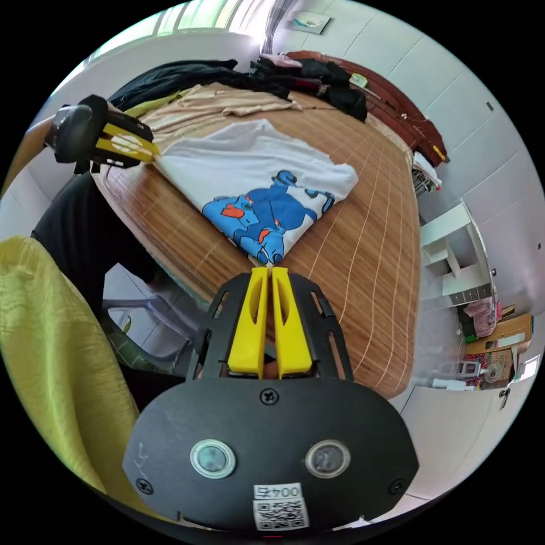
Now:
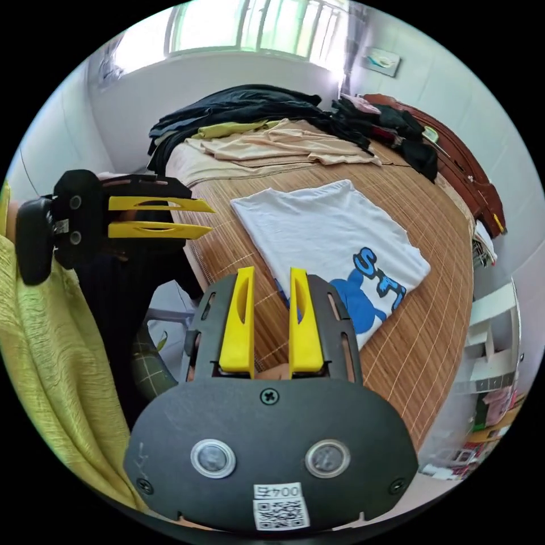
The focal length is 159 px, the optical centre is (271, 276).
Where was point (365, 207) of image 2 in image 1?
[282, 140]
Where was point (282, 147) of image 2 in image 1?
[196, 109]
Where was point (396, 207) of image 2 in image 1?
[317, 138]
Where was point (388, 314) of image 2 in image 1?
[319, 215]
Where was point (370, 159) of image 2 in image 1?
[289, 104]
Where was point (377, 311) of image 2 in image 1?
[307, 210]
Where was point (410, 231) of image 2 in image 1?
[334, 155]
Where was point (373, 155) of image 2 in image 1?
[291, 101]
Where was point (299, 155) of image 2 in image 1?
[213, 112]
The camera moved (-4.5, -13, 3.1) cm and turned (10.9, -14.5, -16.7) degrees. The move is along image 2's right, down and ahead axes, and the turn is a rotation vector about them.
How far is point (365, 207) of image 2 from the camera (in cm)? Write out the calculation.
Match in image 1: (282, 140)
Lens distortion: too large to triangulate
Depth by eye ≈ 49.7 cm
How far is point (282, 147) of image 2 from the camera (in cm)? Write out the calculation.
Match in image 1: (196, 109)
Lens distortion: too large to triangulate
Depth by eye ≈ 62.8 cm
